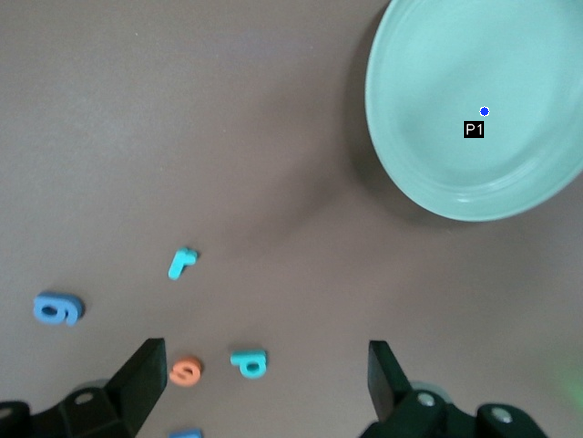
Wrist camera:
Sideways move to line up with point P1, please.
15.9 centimeters to the right

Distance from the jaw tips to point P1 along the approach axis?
12.1 centimeters

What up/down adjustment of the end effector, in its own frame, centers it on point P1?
13.1 centimeters up

